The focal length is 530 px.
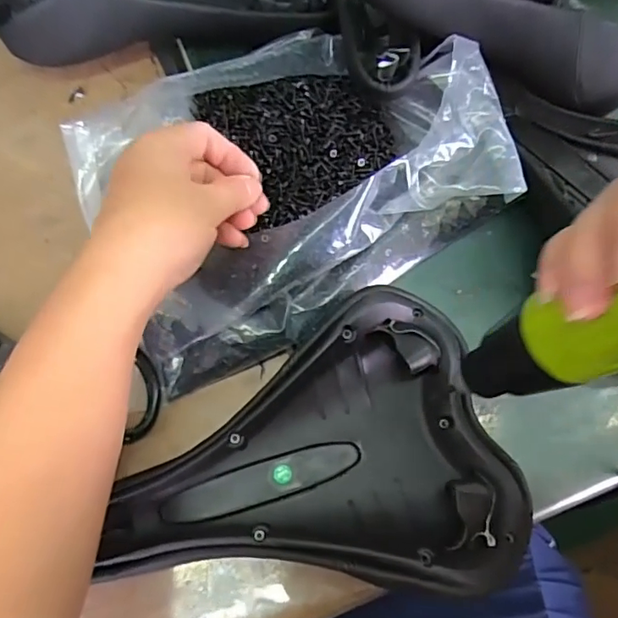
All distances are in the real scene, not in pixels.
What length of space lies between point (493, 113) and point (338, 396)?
223 mm

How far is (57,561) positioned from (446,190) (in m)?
0.30

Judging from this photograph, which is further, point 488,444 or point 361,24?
point 361,24

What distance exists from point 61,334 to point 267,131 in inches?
8.51

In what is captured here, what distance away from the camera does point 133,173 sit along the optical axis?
0.866 ft

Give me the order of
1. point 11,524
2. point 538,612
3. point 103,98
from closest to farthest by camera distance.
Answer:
point 11,524
point 538,612
point 103,98

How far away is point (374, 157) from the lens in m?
0.38

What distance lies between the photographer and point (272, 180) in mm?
371

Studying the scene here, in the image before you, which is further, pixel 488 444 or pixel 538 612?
pixel 538 612

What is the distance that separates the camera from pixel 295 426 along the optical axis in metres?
0.30

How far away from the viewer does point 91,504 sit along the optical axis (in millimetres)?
237

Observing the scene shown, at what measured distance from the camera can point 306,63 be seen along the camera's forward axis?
395 mm

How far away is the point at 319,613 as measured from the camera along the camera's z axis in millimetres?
306

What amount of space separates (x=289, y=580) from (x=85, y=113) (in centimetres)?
37.2

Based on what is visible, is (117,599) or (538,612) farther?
(538,612)

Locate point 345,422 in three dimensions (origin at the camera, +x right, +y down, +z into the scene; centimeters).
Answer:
(2.1, 6.5, 30.6)

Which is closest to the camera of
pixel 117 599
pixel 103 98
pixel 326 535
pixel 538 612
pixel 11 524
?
pixel 11 524

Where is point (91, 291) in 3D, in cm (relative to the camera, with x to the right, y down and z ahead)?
(-9.7, -0.8, 23.6)

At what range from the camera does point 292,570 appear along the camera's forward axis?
0.31 metres

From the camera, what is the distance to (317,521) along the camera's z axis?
28.2cm

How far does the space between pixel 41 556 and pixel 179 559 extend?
7.4 centimetres

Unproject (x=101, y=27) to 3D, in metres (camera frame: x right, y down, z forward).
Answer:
(-0.153, -0.207, 0.390)

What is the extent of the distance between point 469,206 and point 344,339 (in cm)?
16.3
